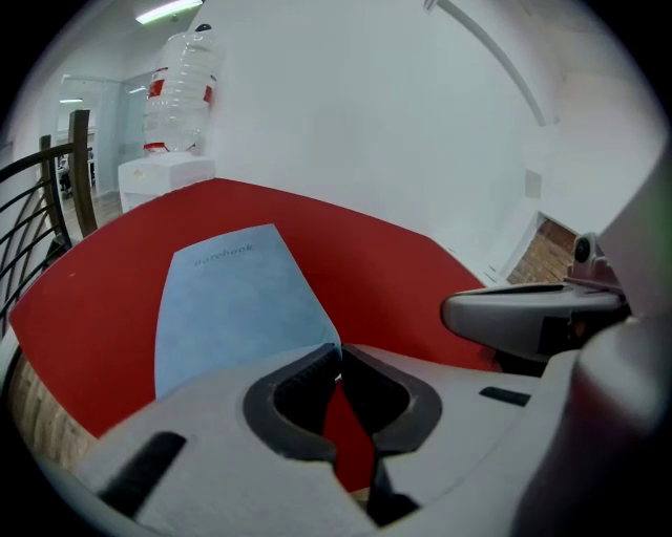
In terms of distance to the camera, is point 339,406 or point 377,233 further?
point 377,233

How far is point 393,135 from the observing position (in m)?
0.547

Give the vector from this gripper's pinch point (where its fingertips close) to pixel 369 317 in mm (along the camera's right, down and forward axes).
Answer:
(38, 15, 100)

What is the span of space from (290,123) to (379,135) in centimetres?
36.8

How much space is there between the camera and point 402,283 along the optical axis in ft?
1.034

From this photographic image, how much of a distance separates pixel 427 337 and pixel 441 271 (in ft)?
1.142

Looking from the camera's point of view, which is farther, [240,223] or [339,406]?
[240,223]

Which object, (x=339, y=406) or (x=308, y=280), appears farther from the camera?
(x=308, y=280)

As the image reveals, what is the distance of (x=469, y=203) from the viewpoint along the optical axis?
30.33 inches

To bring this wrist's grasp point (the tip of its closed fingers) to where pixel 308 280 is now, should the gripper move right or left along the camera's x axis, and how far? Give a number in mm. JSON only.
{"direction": "left", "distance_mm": 48}

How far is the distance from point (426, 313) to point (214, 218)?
0.460 metres

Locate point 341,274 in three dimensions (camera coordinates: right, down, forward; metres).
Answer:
(0.010, 0.012, 0.270)

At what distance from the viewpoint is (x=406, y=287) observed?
30.6 centimetres

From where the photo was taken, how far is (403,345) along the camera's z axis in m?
0.186

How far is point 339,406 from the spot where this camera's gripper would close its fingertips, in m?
0.077

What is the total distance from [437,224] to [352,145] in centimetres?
64.7

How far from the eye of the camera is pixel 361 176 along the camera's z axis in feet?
2.109

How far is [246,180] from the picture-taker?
22.99 inches

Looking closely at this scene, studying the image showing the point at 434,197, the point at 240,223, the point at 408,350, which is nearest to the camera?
the point at 408,350

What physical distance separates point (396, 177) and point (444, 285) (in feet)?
1.784

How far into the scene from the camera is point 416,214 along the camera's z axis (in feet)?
2.551

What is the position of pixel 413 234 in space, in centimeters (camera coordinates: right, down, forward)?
(40.5, -17.3, 77.4)

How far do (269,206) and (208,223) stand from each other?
205 millimetres

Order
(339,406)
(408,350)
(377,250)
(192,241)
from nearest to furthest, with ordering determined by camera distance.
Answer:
1. (339,406)
2. (408,350)
3. (192,241)
4. (377,250)

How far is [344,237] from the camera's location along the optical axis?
411 millimetres

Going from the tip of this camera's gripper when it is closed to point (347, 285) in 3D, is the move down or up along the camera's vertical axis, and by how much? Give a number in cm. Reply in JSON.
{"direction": "up", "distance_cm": 2.4}

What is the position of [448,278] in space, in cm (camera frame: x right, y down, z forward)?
(36.2, 3.6, 44.6)
